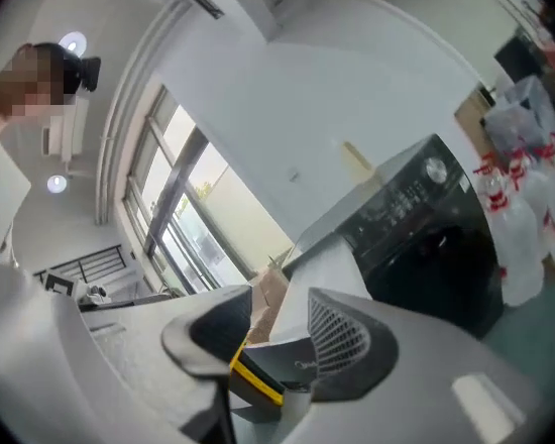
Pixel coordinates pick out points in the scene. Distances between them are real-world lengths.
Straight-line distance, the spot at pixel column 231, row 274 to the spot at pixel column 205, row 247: 61 centimetres.
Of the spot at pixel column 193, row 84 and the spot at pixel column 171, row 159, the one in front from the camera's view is the spot at pixel column 193, row 84.
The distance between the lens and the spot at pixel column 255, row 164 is 129 centimetres.
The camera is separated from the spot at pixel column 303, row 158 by 112 centimetres.
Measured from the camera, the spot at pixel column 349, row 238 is 35 centimetres away.
